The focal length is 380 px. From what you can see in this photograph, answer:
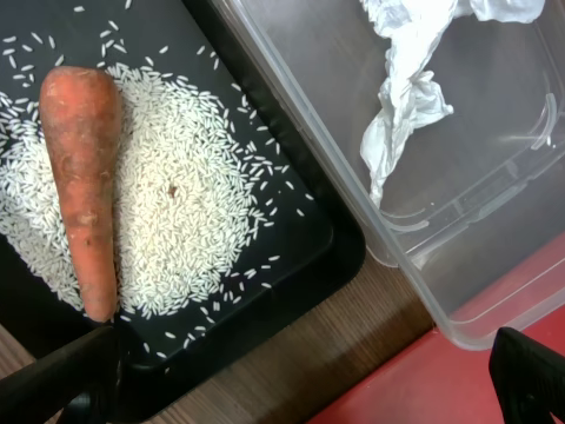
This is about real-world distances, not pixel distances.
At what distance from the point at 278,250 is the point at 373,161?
0.279 feet

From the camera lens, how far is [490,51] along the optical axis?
0.783 feet

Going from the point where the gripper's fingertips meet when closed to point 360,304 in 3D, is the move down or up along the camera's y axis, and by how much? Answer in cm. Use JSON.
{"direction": "down", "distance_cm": 3.2}

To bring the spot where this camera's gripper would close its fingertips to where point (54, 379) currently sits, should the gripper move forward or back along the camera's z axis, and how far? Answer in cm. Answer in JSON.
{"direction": "back", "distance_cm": 2.1}

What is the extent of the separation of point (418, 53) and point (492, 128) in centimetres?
9.4

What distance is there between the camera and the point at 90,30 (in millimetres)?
220

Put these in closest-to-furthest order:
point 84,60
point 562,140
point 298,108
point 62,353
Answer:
point 62,353
point 298,108
point 84,60
point 562,140

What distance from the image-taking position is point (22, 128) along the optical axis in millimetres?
227

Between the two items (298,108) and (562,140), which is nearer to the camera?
(298,108)

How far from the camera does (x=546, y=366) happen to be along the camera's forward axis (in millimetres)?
70

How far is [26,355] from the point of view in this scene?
25.7 centimetres

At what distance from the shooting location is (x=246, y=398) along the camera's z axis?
27.7 centimetres

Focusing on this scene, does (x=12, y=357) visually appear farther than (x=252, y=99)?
Yes

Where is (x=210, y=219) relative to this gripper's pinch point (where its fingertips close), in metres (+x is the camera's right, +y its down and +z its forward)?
(-0.051, -0.029, 0.149)

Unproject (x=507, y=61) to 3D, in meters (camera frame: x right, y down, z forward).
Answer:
(0.149, -0.099, 0.241)

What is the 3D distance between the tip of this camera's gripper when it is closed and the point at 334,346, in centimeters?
19.4

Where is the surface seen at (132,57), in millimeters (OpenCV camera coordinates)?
(-85, -89, 224)

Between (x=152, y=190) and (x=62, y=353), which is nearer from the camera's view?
(x=62, y=353)

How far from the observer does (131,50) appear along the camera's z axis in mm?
223

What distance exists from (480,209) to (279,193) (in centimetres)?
14.2

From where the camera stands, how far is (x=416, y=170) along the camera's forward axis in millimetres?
249

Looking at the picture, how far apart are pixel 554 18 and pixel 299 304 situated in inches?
9.96

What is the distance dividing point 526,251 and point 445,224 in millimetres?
73

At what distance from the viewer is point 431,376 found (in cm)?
28.4

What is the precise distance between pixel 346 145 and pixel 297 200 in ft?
0.156

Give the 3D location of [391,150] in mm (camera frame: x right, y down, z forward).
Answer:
(63, -35, 216)

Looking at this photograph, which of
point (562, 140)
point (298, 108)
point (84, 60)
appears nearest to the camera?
point (298, 108)
